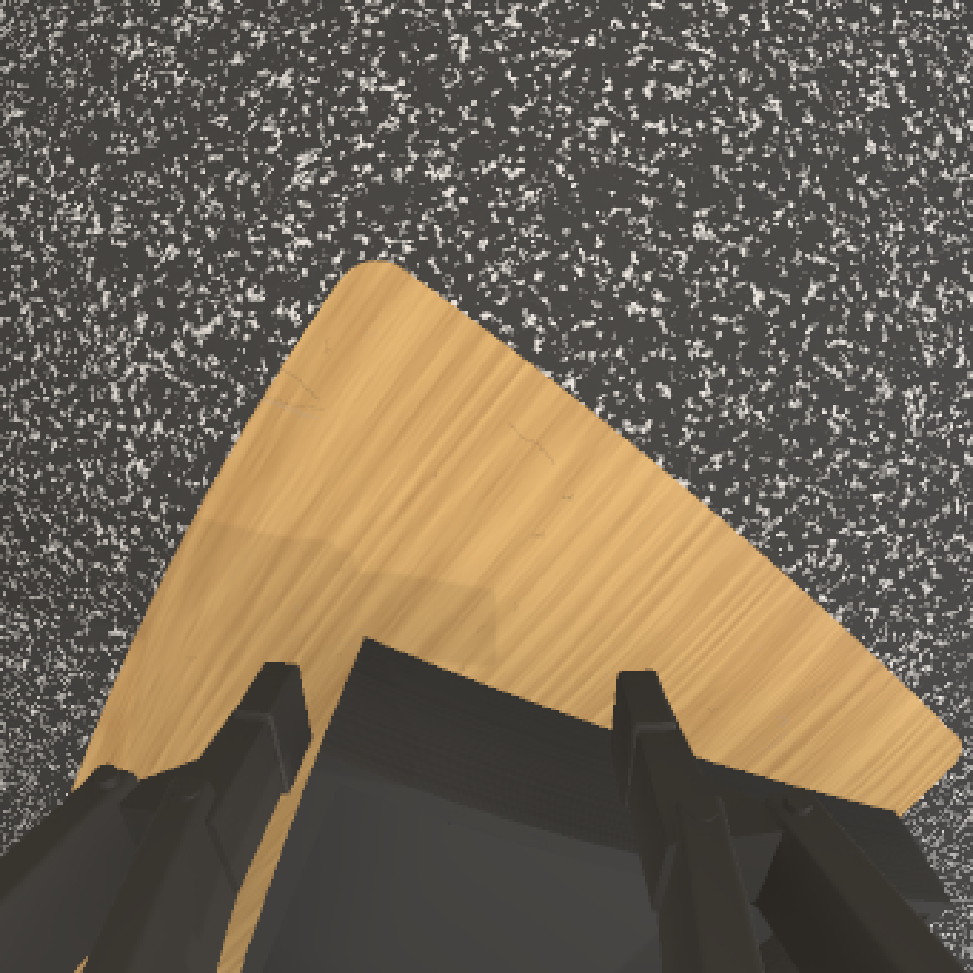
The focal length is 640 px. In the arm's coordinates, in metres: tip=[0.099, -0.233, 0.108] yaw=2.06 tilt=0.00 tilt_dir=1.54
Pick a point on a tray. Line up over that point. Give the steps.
Tray: pixel (480, 900)
Going straight down, the gripper lands at: (465, 647)
Error right in the picture ≈ 0.003 m
Error up in the picture ≈ -0.091 m
Picture right, in the arm's axes = (cos(yaw), sin(yaw)) = (cos(2.06), sin(2.06)) = (-0.470, 0.883)
Picture up, in the arm's axes = (-sin(yaw), cos(yaw)) = (-0.883, -0.470)
Move = error right × picture right + error up × picture up = 0.003 × (-0.470, 0.883) + (-0.091) × (-0.883, -0.470) = (0.079, 0.045) m
Target = tip + move = (0.099, -0.233) + (0.079, 0.045) = (0.178, -0.188) m
Length of the move = √(0.079² + 0.045²) = 0.091 m
Lined up already (within 0.02 m)? 0.091 ≥ 0.02, so no
